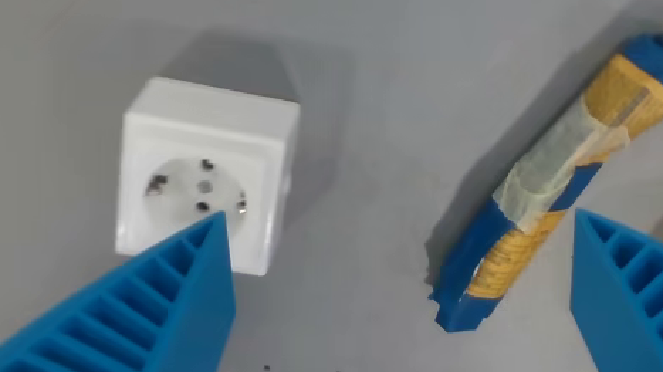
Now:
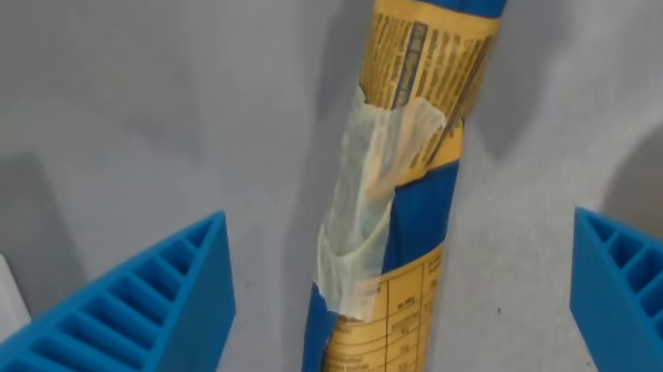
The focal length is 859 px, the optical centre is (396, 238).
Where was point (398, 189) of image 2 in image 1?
[576, 168]
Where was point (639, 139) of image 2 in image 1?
out of view
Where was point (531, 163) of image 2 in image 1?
[636, 179]
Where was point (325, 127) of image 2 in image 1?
[534, 110]
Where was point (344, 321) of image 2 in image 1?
[514, 230]
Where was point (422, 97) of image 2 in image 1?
[626, 127]
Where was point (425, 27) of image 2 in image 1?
[648, 91]
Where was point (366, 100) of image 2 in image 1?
[590, 114]
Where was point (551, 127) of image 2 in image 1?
[658, 163]
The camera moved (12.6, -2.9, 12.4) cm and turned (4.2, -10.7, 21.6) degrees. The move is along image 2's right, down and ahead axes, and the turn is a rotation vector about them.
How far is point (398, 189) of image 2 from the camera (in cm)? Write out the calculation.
Match in image 1: (576, 168)
Lens distortion: small
Without the rotation = (576, 168) rotated by (-4.2, 10.7, -21.6) degrees = (717, 132)
Parallax in x = 717 - 398 = 319 px
Pixels from centre = 717 - 396 = 321 px
Depth = (focal length × move right - pixels from centre × move ahead) / parallax = (859 × 12.6 - 321 × 12.4) / 319 = (10823.4 - 3980.4) / 319 = 6843 / 319 = 21.5 cm
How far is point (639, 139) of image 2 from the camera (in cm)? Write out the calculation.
Match in image 1: out of view, so can't triangulate
Depth ≈ 23.5 cm
